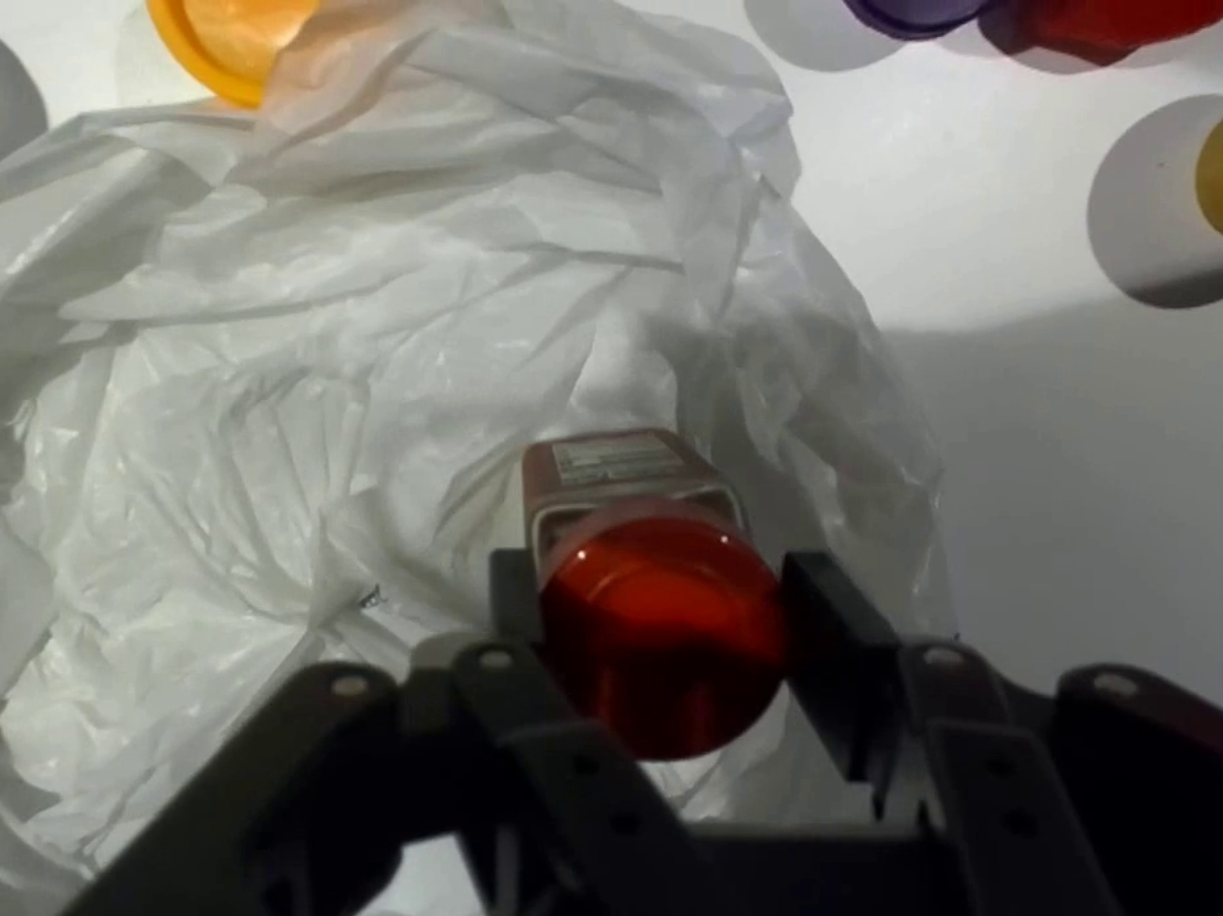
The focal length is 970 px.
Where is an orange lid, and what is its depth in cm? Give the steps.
Pixel: (661, 607)
Edge pixels: (582, 521), (743, 729)
Apparent size = sqrt((743 - 582)^2 + (729 - 521)^2) = 263 px
Real size: about 4.4 cm
Distance = focal length * real size / apparent size = 970 * 4.4 / 263 = 16.2 cm
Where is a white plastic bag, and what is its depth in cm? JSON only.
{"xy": [94, 475], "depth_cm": 26.8}
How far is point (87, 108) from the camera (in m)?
0.251
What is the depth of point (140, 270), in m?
0.251
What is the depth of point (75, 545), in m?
0.272
